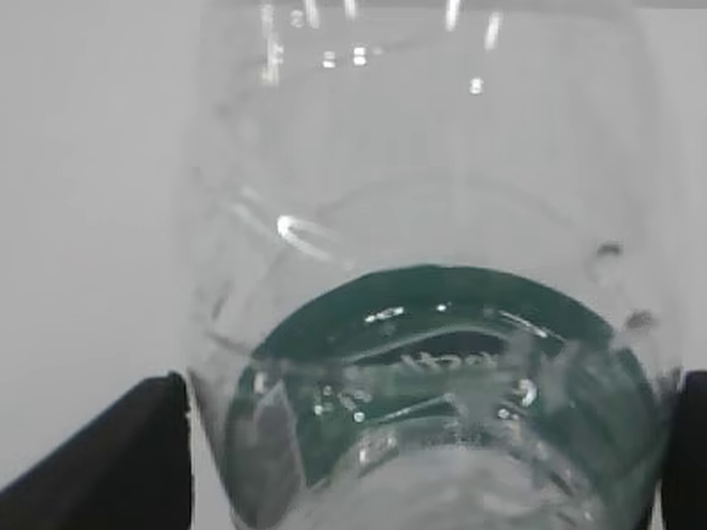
Input: From where the camera stands, is the spot at (663, 61) or the spot at (695, 362) closer?
Output: The spot at (695, 362)
Input: Give the depth of the spot at (268, 107) relative to the camera. I need it in cm.
Output: Roughly 34.9 cm
Input: Checking: how far is the spot at (162, 529) from my camera right now in cm?
Output: Roughly 11.1 cm
Input: In this picture, how far from the camera is the spot at (151, 31) in cm?
Output: Roughly 40.9 cm
Input: Who is nearer to the camera, the spot at (518, 247) or the spot at (140, 29)?
Output: The spot at (518, 247)
